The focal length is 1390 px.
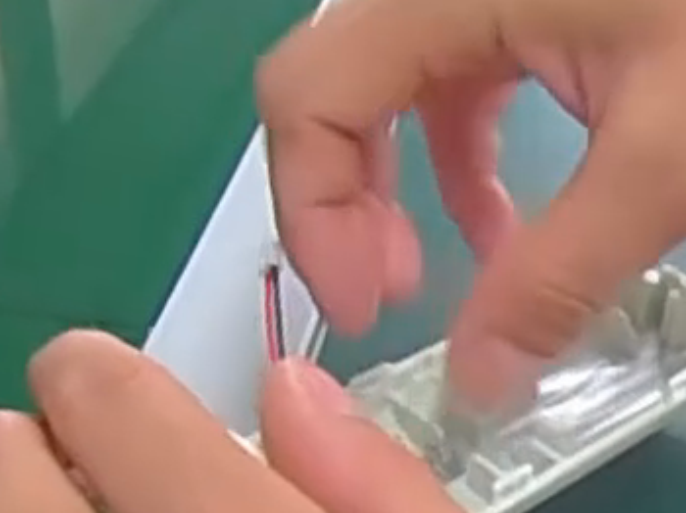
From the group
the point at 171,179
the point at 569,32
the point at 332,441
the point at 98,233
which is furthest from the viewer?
the point at 171,179

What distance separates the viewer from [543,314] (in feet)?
0.820

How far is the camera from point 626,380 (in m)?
0.308

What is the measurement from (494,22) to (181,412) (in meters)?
0.093

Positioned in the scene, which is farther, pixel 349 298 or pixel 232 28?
pixel 232 28

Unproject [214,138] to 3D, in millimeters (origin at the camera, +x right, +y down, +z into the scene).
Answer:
(-203, -188, 2188)

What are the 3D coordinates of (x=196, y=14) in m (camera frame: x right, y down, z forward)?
(-0.230, -0.381, 2.165)

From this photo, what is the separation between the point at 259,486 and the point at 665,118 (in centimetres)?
9.9

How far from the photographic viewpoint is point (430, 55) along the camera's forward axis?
0.817 ft

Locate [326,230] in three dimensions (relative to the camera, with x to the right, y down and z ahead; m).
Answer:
(-0.003, -0.005, 0.260)

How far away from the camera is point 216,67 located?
2194mm

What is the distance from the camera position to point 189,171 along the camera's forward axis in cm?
217.6

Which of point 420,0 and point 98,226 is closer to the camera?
point 420,0

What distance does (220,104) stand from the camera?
7.232 feet

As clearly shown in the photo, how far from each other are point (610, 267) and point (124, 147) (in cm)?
194.4

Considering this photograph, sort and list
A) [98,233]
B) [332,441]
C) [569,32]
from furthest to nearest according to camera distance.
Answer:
[98,233] → [569,32] → [332,441]

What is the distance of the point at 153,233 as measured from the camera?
1.974m

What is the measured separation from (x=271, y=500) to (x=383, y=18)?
9.8 cm

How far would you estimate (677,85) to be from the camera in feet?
0.785

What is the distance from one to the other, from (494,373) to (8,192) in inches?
58.73

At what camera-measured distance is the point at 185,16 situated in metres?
2.146

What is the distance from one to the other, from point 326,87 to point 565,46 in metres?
0.044

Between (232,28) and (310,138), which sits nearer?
(310,138)
